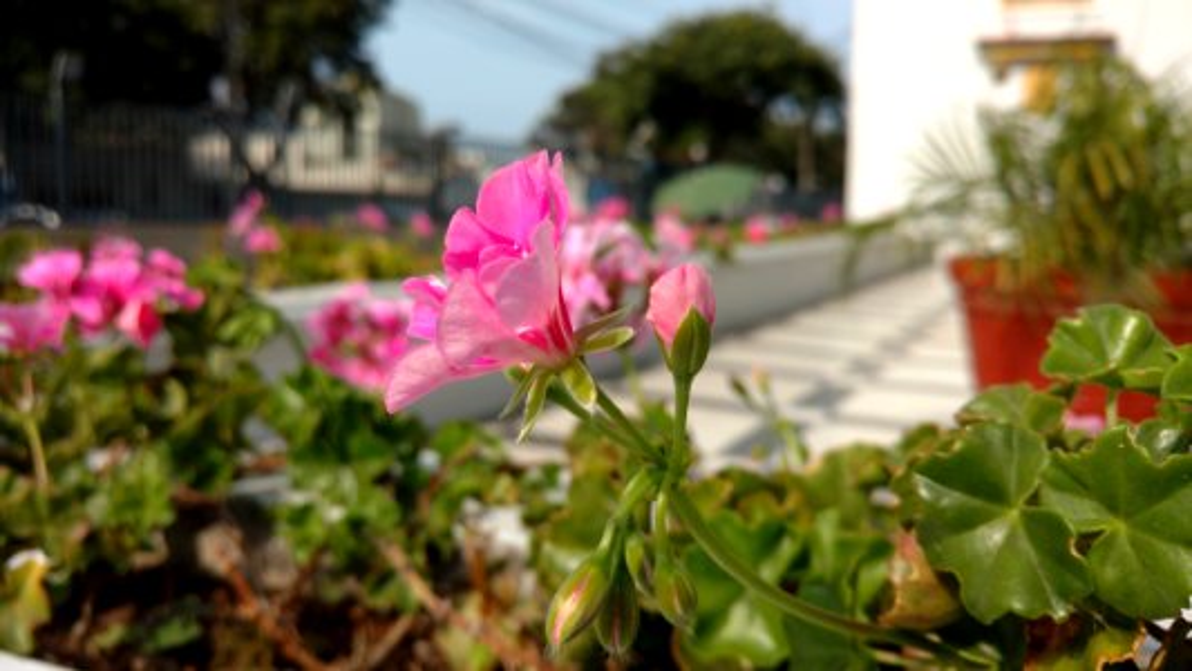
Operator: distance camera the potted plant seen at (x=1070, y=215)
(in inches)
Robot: 174.2
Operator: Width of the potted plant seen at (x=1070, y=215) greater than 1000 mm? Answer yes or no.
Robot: no
